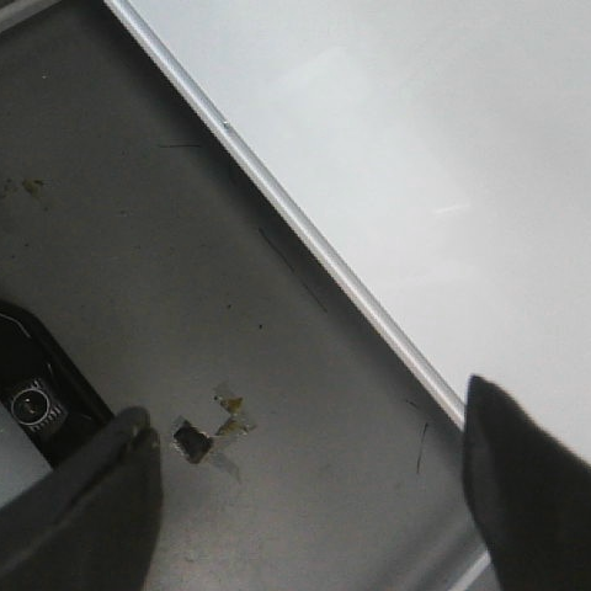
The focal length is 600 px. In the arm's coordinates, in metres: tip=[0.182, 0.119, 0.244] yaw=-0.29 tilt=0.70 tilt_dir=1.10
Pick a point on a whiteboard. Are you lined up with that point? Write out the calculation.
Whiteboard: pixel (484, 163)
Where the gripper would land if it went straight down: (232, 483)
Error right in the image ≈ 0.128 m
Error up in the image ≈ 0.165 m
Image right, in the arm's axes = (cos(yaw), sin(yaw)) = (cos(-0.29), sin(-0.29)) = (0.958, -0.286)
Image up, in the arm's axes = (-sin(yaw), cos(yaw)) = (0.286, 0.958)
Move = error right × image right + error up × image up = 0.128 × (0.958, -0.286) + 0.165 × (0.286, 0.958) = (0.170, 0.121) m
Goal = tip + move = (0.182, 0.119) + (0.170, 0.121) = (0.352, 0.240) m
Length of the move = √(0.170² + 0.121²) = 0.209 m
Lined up (within 0.02 m)? 0.209 ≥ 0.02, so no
